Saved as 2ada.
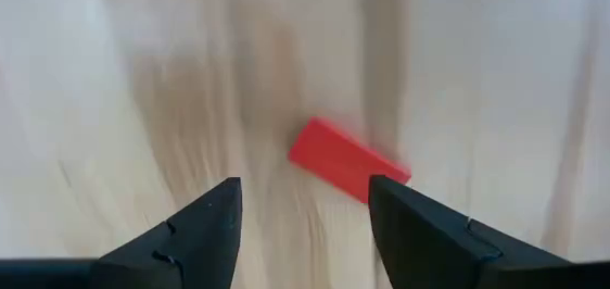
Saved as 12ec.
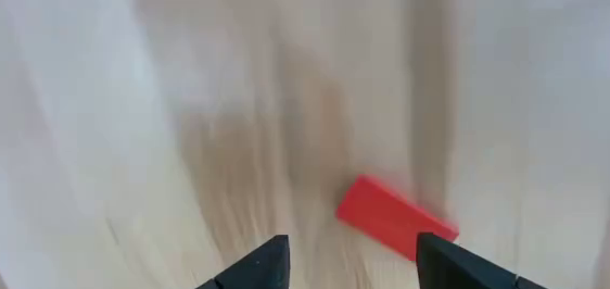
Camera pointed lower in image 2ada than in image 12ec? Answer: yes
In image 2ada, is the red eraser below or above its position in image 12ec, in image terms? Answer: above
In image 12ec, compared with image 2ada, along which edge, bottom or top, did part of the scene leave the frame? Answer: bottom
